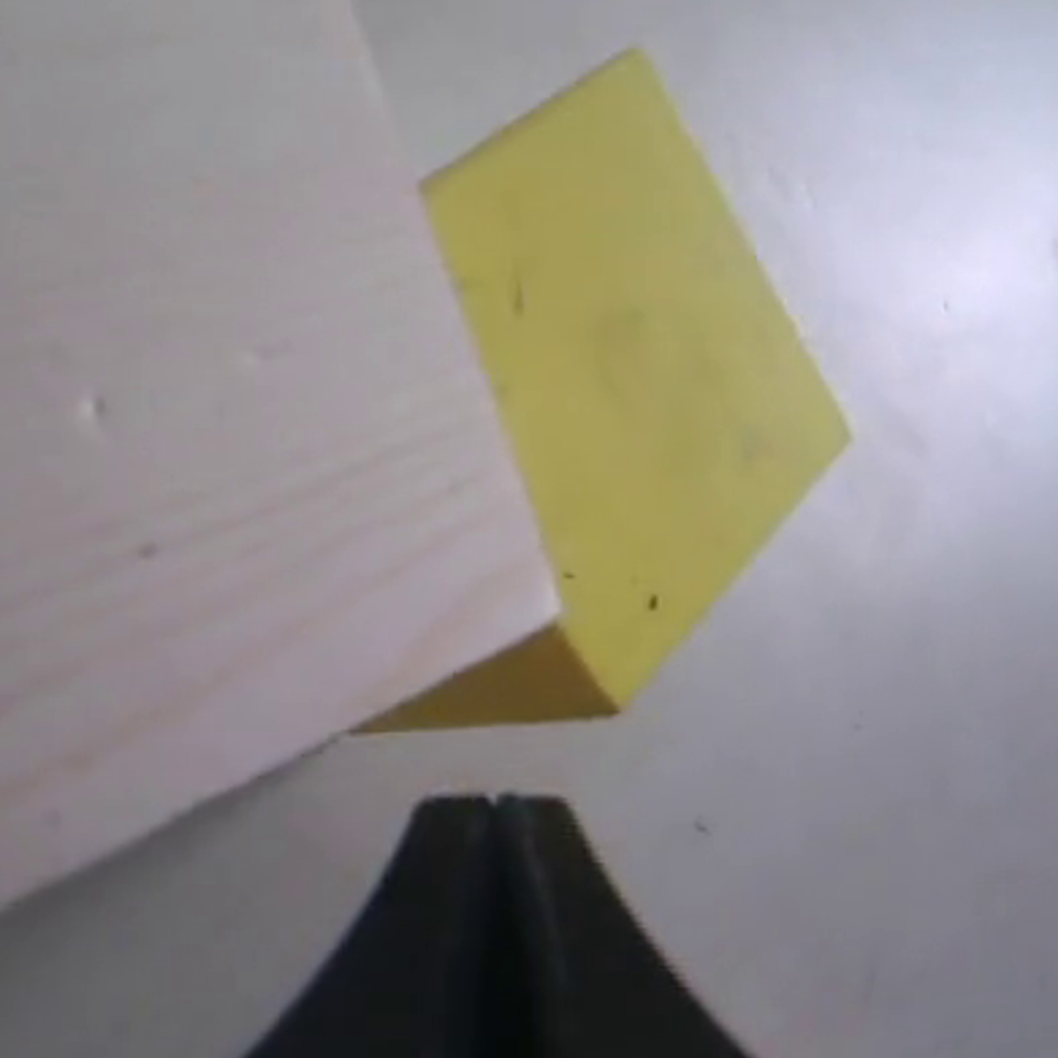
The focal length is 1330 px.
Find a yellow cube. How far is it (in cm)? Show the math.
Position in the image: (668, 405)
Edges: (596, 715), (660, 86)
Size in the image = sqrt((660 - 596)**2 + (715 - 86)**2) = 632 px
Real size ~ 8.0 cm
Depth = focal length * real size / size in the image = 1330 * 8.0 / 632 = 16.8 cm
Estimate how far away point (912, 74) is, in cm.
31.5
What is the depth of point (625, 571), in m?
0.153
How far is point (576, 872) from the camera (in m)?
0.100
